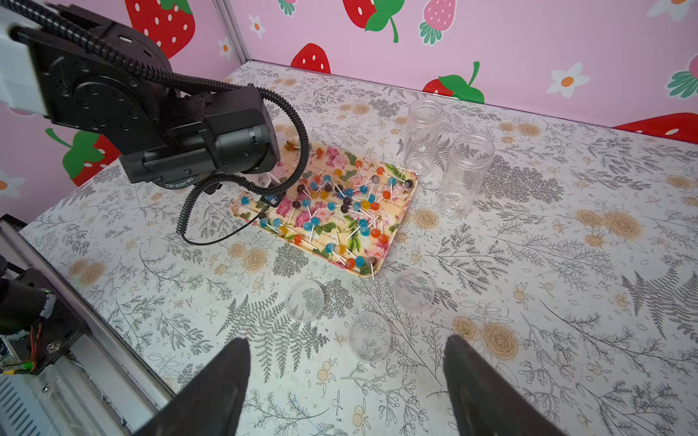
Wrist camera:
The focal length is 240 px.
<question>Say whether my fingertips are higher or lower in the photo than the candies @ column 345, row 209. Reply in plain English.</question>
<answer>The fingertips are lower in the photo.</answer>
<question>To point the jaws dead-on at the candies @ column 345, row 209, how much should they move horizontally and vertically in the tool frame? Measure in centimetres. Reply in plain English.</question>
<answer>The alignment correction needed for the candies @ column 345, row 209 in gripper coordinates is 0.2cm left and 9.5cm down.</answer>
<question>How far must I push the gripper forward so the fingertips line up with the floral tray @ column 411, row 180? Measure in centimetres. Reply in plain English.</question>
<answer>The approach-axis offset between the TCP and the floral tray @ column 411, row 180 is 35.8cm.</answer>
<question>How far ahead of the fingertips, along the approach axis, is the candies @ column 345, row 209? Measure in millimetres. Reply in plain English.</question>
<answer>Moving straight along its axis, the tool tip reaches the level of the candies @ column 345, row 209 after 319mm.</answer>
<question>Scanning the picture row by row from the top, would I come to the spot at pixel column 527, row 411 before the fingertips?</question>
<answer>No.</answer>
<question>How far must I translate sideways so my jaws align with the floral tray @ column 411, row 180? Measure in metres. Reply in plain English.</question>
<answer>Lining my fingers up with the floral tray @ column 411, row 180 takes a sideways move of 0.116m right.</answer>
